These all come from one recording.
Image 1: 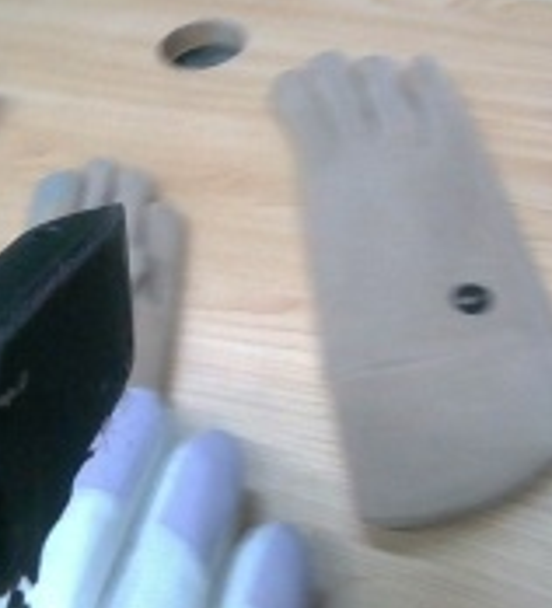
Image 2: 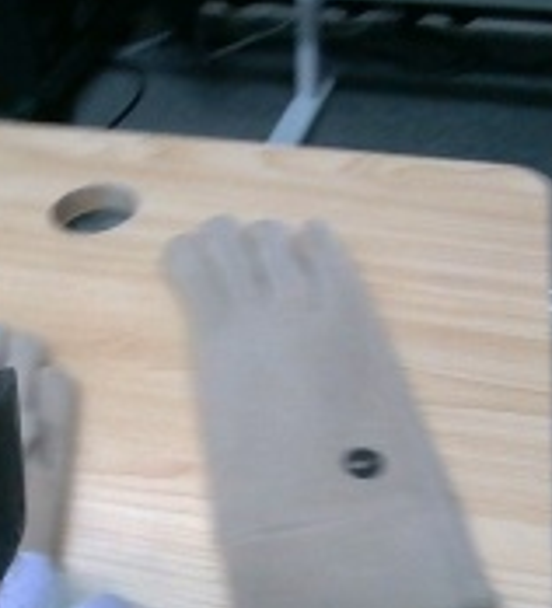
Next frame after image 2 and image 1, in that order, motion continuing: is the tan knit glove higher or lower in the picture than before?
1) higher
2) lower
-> 1
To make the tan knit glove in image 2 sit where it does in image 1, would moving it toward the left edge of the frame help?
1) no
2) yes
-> 1
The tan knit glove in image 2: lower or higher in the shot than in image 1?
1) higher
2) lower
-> 2
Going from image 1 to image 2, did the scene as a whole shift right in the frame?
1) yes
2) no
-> 2
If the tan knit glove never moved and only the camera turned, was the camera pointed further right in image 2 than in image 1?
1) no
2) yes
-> 2
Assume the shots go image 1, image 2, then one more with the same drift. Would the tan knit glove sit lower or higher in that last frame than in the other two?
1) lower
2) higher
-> 1
